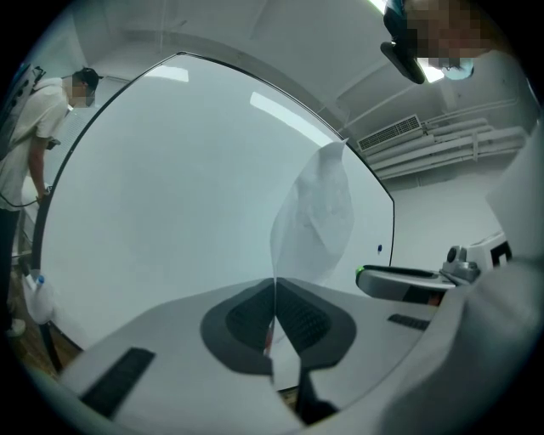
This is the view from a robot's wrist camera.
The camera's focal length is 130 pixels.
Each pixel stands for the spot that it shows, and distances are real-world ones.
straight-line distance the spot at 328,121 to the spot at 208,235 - 92.6 in.
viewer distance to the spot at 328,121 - 65.0 in.
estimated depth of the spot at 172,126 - 6.9 in.
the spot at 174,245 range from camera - 6.6 in.
